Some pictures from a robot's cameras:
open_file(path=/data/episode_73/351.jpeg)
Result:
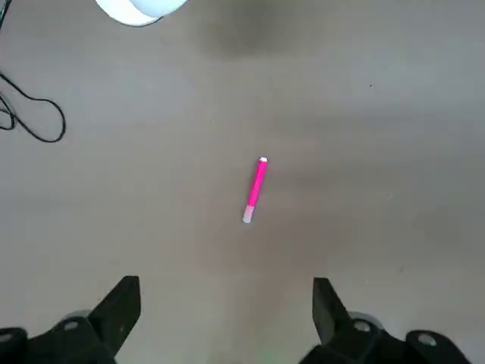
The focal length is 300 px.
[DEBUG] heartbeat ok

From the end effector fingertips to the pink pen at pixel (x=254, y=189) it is 41 centimeters.
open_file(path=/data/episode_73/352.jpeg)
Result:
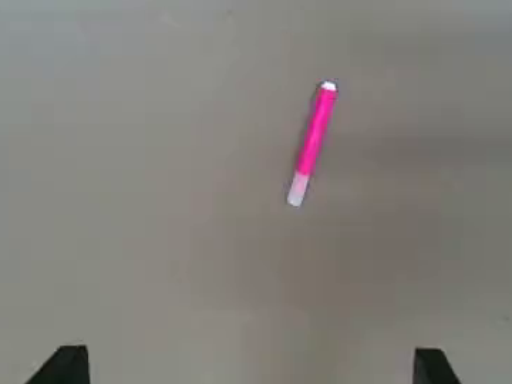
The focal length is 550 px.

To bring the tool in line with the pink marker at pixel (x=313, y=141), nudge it right.
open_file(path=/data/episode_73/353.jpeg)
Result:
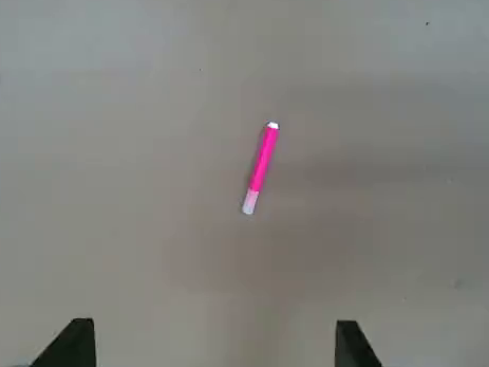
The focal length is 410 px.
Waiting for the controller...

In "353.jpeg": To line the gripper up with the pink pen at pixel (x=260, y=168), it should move 3 centimeters right and 3 centimeters up.
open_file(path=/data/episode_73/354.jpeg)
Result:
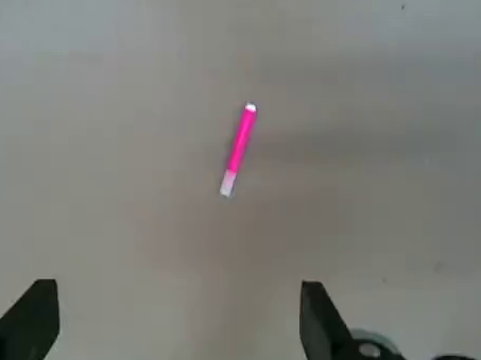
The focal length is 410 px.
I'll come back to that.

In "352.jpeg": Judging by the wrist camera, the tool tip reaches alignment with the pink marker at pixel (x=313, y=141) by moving up.
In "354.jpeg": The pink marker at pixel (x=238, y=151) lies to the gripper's right.
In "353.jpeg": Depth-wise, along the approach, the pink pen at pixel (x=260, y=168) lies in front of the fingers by 41 centimeters.
